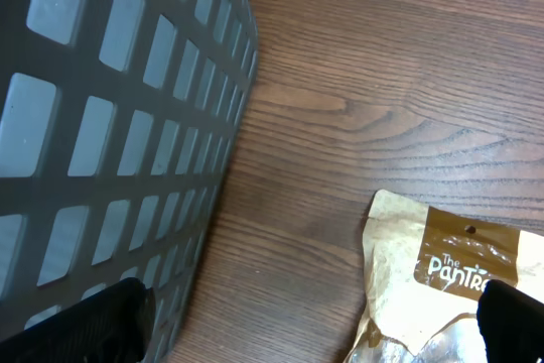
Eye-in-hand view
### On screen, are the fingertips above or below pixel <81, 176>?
Below

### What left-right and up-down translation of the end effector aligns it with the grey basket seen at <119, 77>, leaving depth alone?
Left: 6.3 centimeters, up: 5.6 centimeters

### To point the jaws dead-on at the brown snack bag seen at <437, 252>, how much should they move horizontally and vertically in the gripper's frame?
Right: 9.8 centimeters, down: 8.1 centimeters

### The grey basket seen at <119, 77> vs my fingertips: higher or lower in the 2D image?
Higher

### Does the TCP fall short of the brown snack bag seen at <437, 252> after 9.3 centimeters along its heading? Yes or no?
Yes

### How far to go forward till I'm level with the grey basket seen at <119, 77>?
Around 4.5 centimeters

